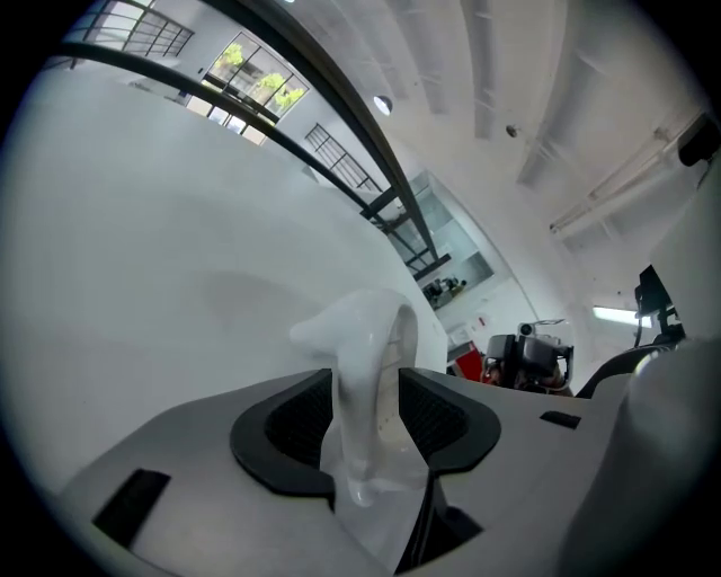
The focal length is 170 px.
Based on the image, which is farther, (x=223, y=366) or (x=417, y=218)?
(x=417, y=218)

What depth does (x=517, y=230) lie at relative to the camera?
3139mm

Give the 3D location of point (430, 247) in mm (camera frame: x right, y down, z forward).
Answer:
(924, -570, 2243)

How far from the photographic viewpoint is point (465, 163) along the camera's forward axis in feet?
11.259

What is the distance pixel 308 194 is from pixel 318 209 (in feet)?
0.179

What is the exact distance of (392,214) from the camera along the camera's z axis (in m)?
4.216

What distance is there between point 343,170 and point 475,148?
424.9 centimetres

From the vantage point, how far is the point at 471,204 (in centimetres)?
355.3

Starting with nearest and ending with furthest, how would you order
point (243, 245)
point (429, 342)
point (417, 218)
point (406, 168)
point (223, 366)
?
point (223, 366) → point (243, 245) → point (429, 342) → point (417, 218) → point (406, 168)

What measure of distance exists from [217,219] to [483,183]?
515.1cm

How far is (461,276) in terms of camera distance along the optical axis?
220.89 inches

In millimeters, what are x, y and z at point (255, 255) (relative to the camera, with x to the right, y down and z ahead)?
(-119, -36, 166)

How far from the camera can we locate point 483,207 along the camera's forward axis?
3.424m

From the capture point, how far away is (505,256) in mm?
3342

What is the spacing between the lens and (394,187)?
848mm

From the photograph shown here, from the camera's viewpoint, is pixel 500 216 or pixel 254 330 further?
pixel 500 216

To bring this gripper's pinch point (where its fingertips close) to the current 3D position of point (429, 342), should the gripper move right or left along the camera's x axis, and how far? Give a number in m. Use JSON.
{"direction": "right", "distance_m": 0.217}

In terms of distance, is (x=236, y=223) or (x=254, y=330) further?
(x=236, y=223)

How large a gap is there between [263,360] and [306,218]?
277 millimetres

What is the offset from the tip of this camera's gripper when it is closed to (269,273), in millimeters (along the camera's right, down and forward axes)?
(-111, -70, 61)

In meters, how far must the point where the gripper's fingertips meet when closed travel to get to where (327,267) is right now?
0.200

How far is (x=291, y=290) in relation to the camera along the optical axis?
0.602 feet

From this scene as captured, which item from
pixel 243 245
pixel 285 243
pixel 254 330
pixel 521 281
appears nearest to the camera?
pixel 254 330

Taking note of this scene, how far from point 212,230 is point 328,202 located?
39.5cm

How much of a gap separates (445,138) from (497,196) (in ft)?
7.113

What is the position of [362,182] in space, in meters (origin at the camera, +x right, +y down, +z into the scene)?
(-0.069, -3.610, 5.231)
